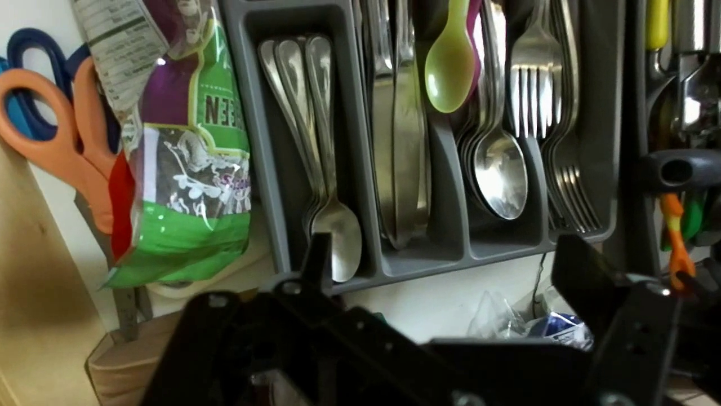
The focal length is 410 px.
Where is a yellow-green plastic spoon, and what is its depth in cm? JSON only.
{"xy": [450, 70], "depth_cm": 27.9}
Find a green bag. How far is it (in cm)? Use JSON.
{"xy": [197, 169], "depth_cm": 20.2}
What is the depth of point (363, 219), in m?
0.29
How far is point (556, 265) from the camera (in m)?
0.16
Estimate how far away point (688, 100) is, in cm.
29.5
